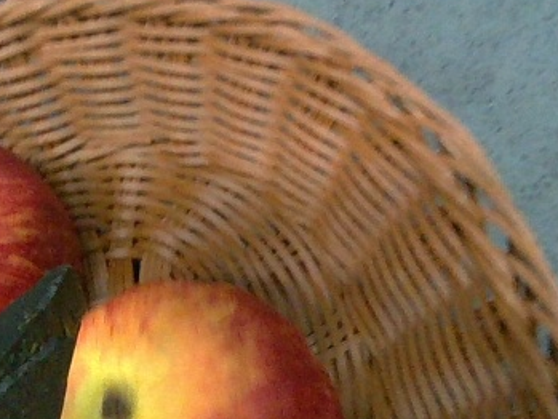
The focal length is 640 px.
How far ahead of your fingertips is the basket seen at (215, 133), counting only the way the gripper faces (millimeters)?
112 millimeters
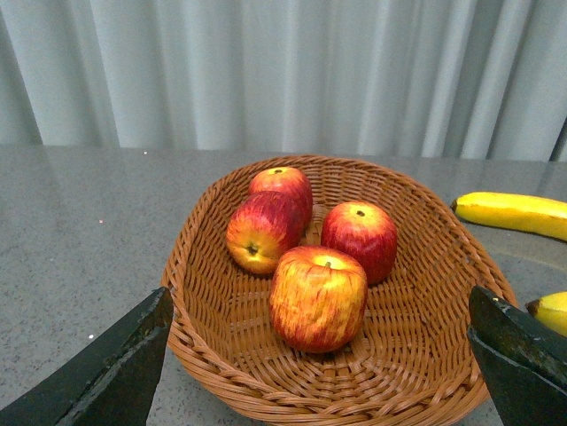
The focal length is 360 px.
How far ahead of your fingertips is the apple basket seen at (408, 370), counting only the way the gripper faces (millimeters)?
79 millimeters
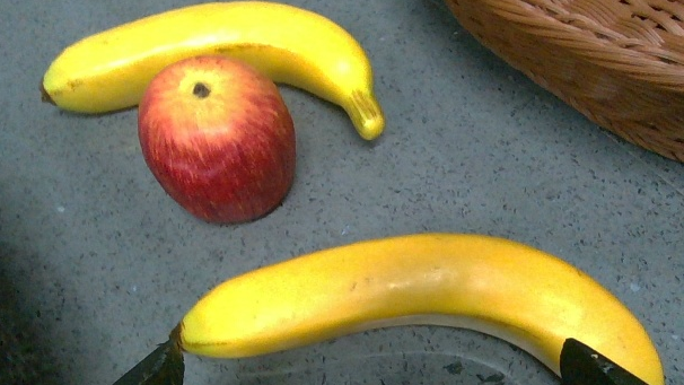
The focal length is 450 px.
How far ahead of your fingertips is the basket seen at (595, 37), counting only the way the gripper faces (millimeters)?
131 millimeters
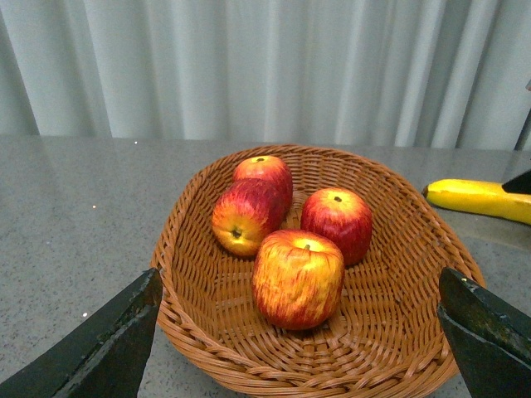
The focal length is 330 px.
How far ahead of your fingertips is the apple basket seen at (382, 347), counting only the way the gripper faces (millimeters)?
76 millimeters
